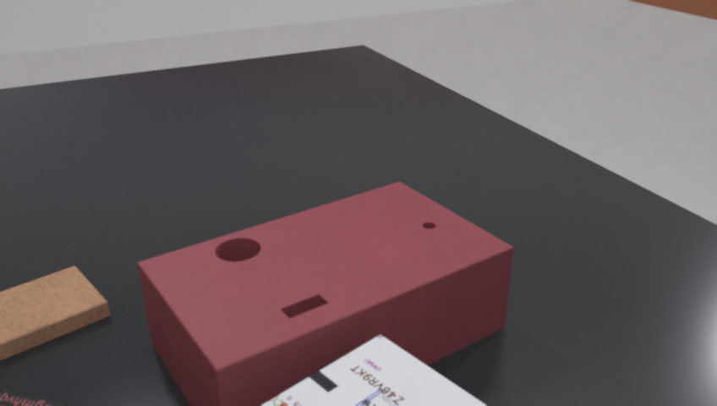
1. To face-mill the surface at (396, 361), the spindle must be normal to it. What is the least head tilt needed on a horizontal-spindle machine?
90 deg.
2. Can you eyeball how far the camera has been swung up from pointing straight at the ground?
63 deg.
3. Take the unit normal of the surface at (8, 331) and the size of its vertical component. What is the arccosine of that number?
0 deg.
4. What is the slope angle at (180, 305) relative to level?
0 deg.
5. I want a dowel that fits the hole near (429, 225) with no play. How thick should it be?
0.7cm.
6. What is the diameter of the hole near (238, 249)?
2.2cm.
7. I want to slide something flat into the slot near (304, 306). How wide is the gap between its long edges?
0.8cm.
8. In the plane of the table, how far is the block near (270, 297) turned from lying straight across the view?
34 deg.
